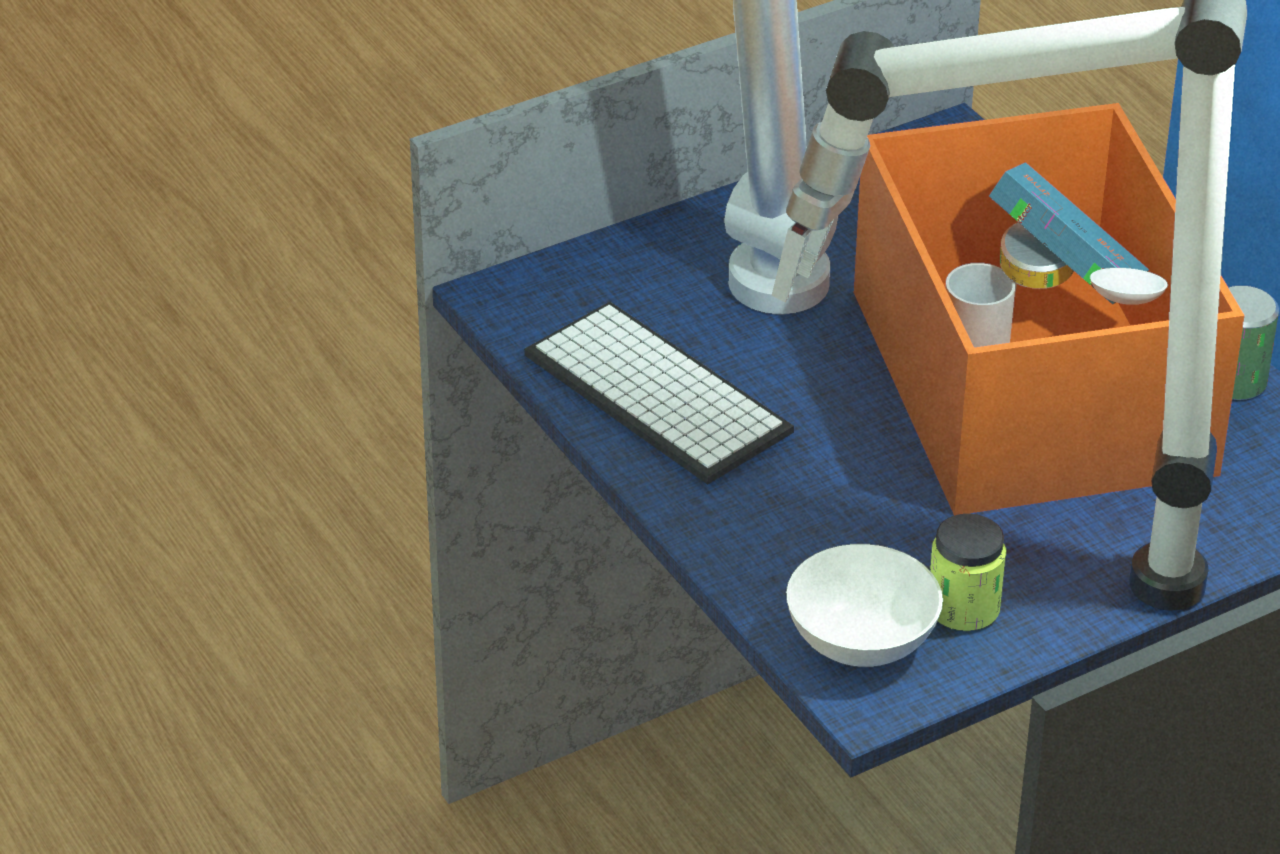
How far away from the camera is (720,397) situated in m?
3.69

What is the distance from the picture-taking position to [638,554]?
14.199 feet

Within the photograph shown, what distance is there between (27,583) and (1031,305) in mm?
1636

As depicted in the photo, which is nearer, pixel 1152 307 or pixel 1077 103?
pixel 1152 307

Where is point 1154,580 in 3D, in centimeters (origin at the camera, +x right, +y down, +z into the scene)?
(52.9, 15.8, 343.6)

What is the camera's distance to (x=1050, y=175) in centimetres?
380.8

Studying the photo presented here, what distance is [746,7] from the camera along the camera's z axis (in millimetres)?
3552

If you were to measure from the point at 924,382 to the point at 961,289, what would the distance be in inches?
8.14

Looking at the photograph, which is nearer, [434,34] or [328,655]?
[328,655]

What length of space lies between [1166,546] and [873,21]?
0.88 metres

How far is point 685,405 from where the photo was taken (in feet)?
12.07

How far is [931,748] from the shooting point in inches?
177.03

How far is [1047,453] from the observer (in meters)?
3.54

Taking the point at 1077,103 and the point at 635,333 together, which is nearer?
the point at 635,333

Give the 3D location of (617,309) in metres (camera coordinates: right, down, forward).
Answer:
(-0.026, -0.134, 3.815)

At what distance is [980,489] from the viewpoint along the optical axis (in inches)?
139.75

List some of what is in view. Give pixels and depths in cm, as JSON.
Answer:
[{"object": "can", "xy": [1030, 260], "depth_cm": 371.0}, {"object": "keyboard", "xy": [659, 392], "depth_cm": 369.6}]

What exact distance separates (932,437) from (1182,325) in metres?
0.44
